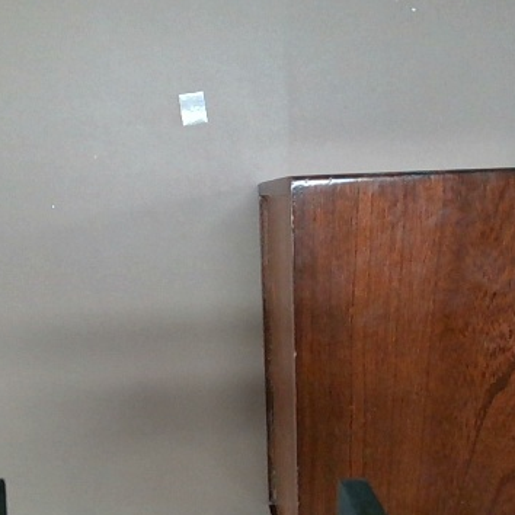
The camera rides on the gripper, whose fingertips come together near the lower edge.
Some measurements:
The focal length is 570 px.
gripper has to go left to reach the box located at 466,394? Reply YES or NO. NO
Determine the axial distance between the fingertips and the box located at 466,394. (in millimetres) I'd say 204 millimetres.
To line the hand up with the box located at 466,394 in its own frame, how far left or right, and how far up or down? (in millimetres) It's 180 millimetres right and 28 millimetres down in the gripper's frame.
